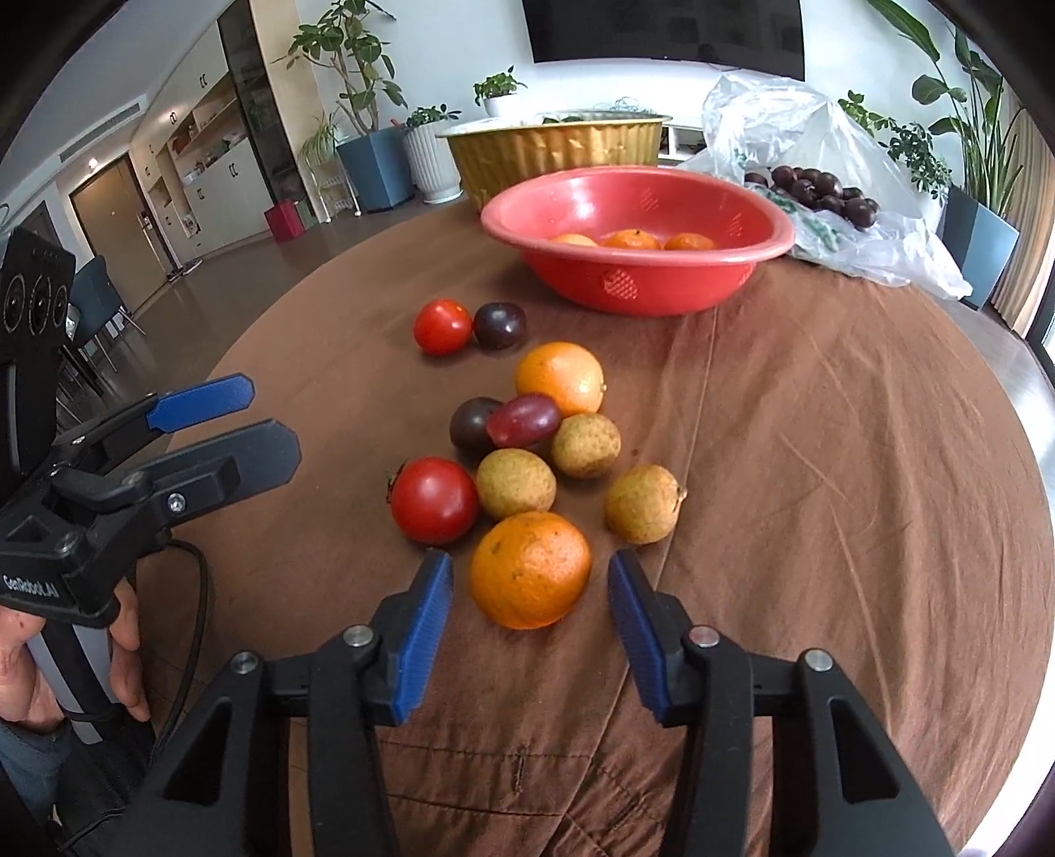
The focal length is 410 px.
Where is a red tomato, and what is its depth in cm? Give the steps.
Pixel: (434, 501)
Endpoints: (391, 510), (476, 491)
Span in the image = √((476 − 391)² + (510 − 491)²) = 87 px
Physical span ≈ 3.1 cm
Depth = focal length × physical span / span in the image = 410 × 3.1 / 87 = 14.6 cm
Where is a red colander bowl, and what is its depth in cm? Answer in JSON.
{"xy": [595, 200], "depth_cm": 27.5}
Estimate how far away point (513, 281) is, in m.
0.26
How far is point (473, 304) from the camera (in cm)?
25.1
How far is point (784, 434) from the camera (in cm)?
15.7
